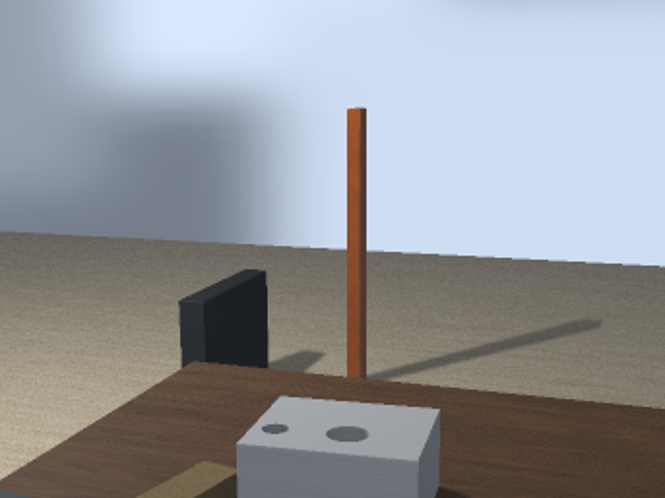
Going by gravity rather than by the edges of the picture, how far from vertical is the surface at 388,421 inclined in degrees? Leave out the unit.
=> 90
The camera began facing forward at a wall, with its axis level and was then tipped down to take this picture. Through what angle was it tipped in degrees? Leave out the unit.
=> 10
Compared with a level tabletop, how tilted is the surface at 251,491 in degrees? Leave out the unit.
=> 90
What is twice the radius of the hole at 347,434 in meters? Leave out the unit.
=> 0.040
